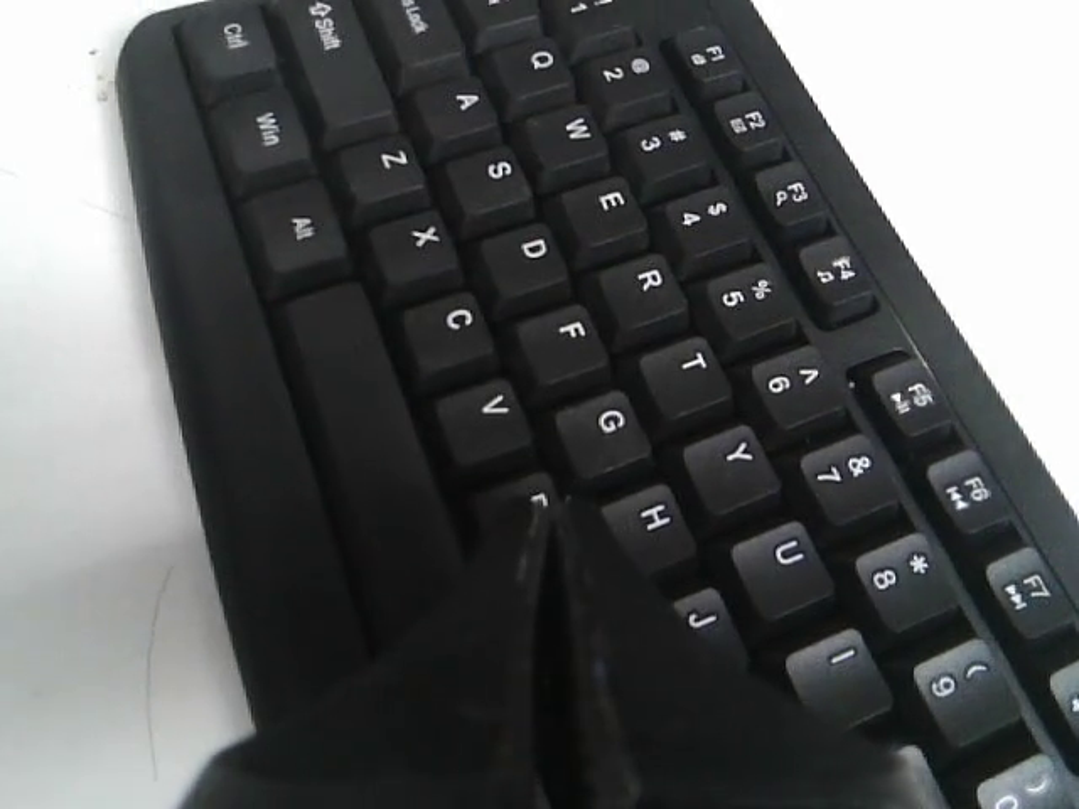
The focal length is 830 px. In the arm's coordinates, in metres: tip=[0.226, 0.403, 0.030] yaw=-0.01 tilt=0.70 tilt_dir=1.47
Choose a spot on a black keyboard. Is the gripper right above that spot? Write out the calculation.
Black keyboard: at (484, 253)
Spot straight below the gripper: (536, 611)
Gap right in the picture ≈ -0.011 m
Gap up in the picture ≈ 0.066 m
Picture right, in the arm's axes = (cos(yaw), sin(yaw)) = (cos(-0.01), sin(-0.01)) = (1.000, -0.010)
Picture up, in the arm's axes = (-sin(yaw), cos(yaw)) = (0.010, 1.000)
Move = gap right × picture right + gap up × picture up = -0.011 × (1.000, -0.010) + 0.066 × (0.010, 1.000) = (-0.010, 0.066) m
New position = tip + move = (0.226, 0.403) + (-0.010, 0.066) = (0.216, 0.469) m
Length of the move = √((-0.010)² + 0.066²) = 0.067 m
Lined up (within 0.02 m)? 0.067 ≥ 0.02, so no
